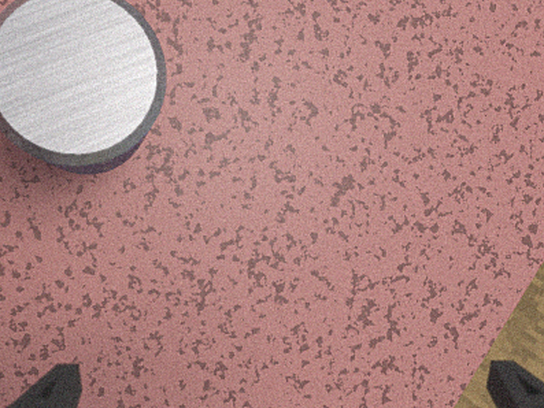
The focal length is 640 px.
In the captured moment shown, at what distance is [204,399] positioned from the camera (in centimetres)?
35.9

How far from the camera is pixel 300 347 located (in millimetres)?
372

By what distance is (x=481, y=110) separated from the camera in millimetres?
398

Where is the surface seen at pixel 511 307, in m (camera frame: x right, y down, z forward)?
(0.148, 0.064, 0.406)

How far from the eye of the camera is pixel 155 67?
0.751 ft

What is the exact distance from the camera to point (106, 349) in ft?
1.131

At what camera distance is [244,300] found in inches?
14.31

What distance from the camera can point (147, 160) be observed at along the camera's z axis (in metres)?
0.348

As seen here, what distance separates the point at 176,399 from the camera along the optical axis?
355 mm

